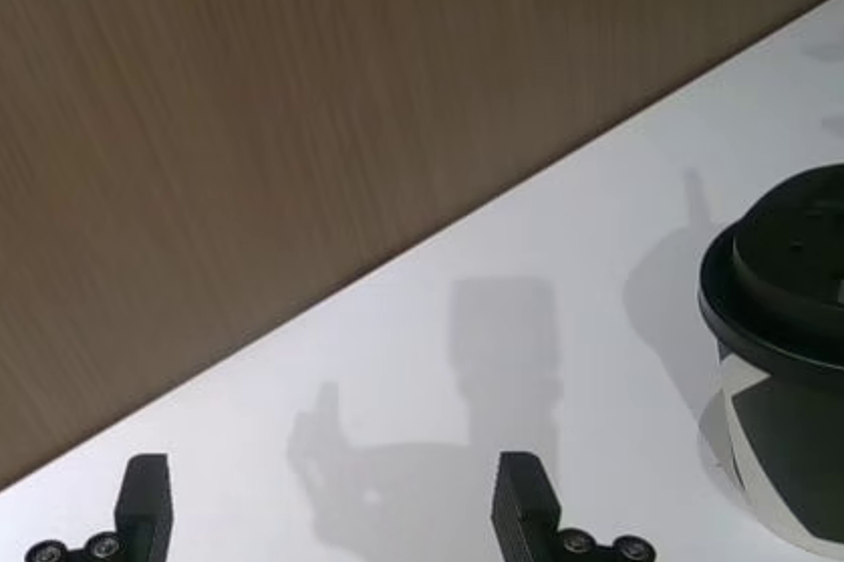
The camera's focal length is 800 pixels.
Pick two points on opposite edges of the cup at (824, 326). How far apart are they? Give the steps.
True span ≈ 12.6 cm
Opposite edges: (824, 168), (824, 552)
Apparent span = 552 - 168 = 384 px
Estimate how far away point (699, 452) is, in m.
0.315
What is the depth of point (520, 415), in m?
0.360
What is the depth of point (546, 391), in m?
0.368
